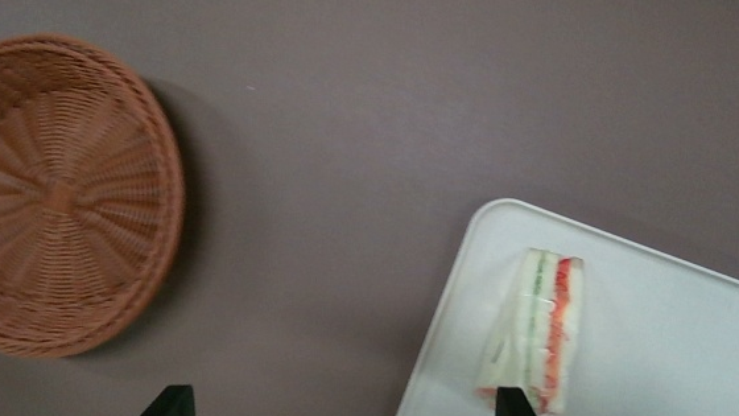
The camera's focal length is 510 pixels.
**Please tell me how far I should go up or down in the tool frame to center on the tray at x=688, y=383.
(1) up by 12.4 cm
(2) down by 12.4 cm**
(2)

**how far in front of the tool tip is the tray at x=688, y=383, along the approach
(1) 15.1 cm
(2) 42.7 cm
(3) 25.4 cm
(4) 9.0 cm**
(3)

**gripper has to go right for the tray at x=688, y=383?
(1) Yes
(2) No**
(1)

